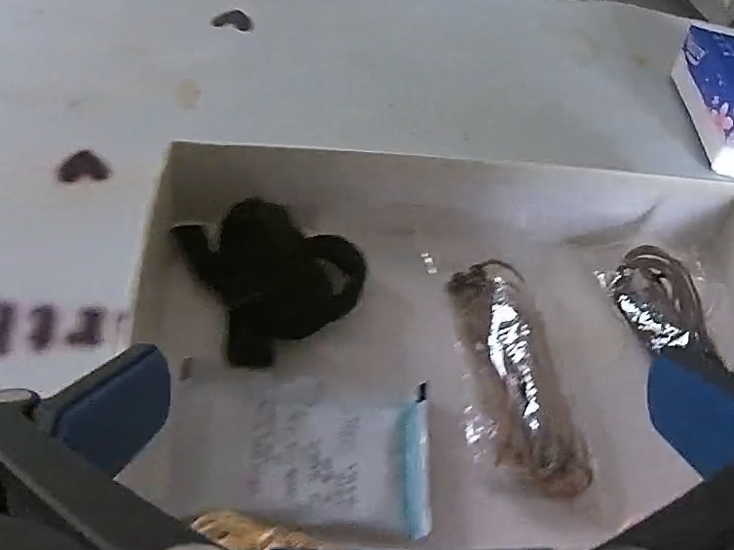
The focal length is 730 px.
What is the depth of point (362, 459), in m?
0.272
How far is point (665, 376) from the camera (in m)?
0.132
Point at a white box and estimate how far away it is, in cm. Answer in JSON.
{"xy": [402, 208], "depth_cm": 36.0}
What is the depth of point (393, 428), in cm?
28.5
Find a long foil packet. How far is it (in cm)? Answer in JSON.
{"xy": [537, 441], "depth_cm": 29.1}
